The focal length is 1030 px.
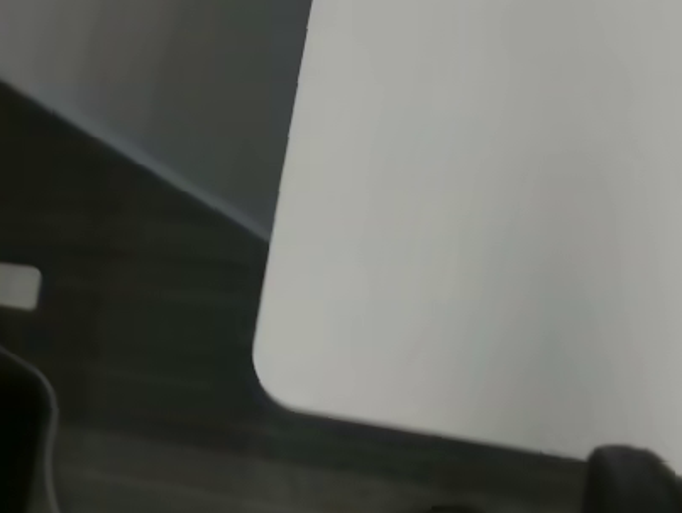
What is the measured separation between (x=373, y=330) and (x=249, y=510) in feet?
3.29

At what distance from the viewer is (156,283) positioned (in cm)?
159.3

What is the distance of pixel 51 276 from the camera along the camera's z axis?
5.432 ft

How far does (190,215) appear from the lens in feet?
5.24

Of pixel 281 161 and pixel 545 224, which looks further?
pixel 281 161

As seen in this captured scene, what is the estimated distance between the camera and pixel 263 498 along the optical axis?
148.3cm

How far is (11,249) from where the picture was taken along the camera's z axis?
169.1 centimetres

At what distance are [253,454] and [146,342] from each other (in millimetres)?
245

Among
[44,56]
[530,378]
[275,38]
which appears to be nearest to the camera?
[530,378]

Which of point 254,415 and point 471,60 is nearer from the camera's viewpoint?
point 471,60

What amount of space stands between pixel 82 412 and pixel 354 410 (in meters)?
1.14

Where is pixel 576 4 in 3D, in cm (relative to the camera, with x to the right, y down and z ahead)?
(12.2, -13.1, 54.6)

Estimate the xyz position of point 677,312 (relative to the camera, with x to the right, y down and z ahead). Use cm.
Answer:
(16.3, 2.7, 50.3)

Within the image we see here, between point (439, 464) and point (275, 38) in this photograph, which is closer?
point (275, 38)

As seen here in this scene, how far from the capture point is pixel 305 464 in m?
1.47

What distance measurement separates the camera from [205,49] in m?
1.01

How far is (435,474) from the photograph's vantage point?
141.0cm

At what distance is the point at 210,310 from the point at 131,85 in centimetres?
71.4

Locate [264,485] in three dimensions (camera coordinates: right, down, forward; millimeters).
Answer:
(-110, 330, 1485)

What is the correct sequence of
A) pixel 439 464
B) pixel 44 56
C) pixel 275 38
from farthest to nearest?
pixel 439 464, pixel 275 38, pixel 44 56

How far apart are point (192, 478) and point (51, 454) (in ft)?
0.80

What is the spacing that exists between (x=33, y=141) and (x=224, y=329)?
1.562 feet

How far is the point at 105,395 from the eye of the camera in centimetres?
158.8
